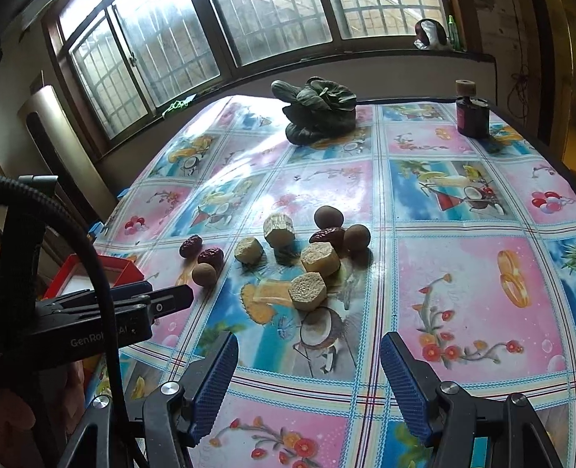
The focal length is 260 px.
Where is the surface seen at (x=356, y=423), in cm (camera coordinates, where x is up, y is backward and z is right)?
(-10.4, -11.0, 3.7)

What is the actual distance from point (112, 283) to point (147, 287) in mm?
143

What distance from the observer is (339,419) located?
115 millimetres

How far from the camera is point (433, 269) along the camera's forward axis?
0.556ft

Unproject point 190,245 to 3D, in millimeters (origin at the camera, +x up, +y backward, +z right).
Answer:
(-10, -272, -109)

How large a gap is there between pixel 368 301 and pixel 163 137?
1.710 metres

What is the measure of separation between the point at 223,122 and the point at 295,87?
175 mm

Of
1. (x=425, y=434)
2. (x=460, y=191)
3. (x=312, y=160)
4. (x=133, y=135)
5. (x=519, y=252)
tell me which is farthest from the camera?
(x=133, y=135)

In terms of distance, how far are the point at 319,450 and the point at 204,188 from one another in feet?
1.318

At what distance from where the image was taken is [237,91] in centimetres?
121.4

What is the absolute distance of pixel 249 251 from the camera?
9.11 inches

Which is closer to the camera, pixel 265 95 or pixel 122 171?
pixel 265 95

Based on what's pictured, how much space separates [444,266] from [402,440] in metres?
0.129

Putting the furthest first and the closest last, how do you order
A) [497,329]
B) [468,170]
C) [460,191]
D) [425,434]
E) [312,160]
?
[312,160], [468,170], [460,191], [497,329], [425,434]

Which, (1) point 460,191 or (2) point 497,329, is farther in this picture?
(1) point 460,191

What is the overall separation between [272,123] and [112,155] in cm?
177.7

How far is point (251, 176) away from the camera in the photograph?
0.383m

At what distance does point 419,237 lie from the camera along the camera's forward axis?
19.8cm

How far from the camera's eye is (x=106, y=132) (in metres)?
1.674

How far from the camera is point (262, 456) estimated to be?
0.109 metres

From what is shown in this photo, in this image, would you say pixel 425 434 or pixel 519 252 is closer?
pixel 425 434

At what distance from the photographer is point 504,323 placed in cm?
11.7

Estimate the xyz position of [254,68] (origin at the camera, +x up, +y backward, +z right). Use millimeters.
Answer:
(946, -1227, -202)
